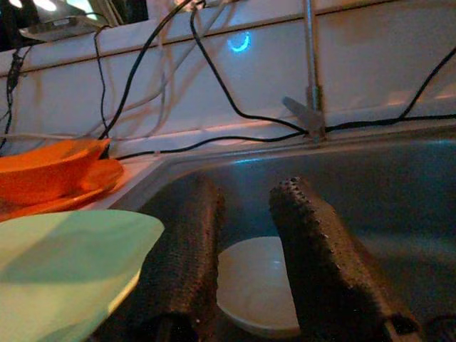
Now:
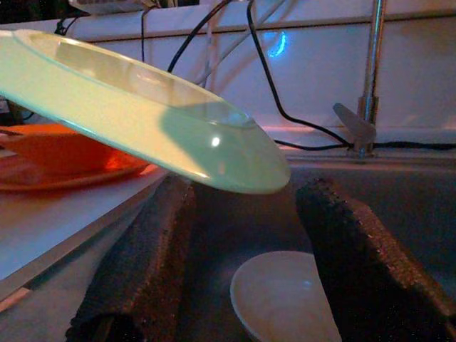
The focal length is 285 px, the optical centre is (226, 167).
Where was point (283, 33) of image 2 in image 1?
[228, 37]
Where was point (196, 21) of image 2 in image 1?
[146, 35]
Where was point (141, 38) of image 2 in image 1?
[97, 58]
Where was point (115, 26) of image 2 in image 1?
[70, 50]
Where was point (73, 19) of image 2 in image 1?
[28, 48]
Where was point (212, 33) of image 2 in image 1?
[163, 44]
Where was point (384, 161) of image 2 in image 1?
[334, 142]
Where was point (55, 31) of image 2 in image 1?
[12, 62]
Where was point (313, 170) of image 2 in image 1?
[273, 159]
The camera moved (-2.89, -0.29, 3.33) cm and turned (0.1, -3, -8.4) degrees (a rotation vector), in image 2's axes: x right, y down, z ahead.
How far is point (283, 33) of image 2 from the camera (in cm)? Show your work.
In image 1: (228, 37)
Lens distortion: small
Corrected for the turn = (228, 37) rotated by (-0.1, 3, 8.4) degrees = (262, 40)
Parallax in x = 262 - 283 = -21 px
Pixels from centre = 262 - 226 = 36 px
Depth = (focal length * move right - pixels from centre * move ahead) / parallax = (285 * (-2.89) - 36 * 3.33) / (-21) = (-823.65 - 119.88) / (-21) = -943.53 / (-21) = 44.9 cm
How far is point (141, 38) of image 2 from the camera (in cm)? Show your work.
In image 1: (97, 58)
Lens distortion: small
Corrected for the turn = (97, 58) rotated by (-0.1, 3, 8.4) degrees = (131, 45)
Parallax in x = 131 - 141 = -10 px
Pixels from centre = 131 - 226 = -95 px
Depth = (focal length * move right - pixels from centre * move ahead) / parallax = (285 * (-2.89) - (-95) * 3.33) / (-10) = (-823.65 - (-316.35)) / (-10) = -507.3 / (-10) = 50.7 cm
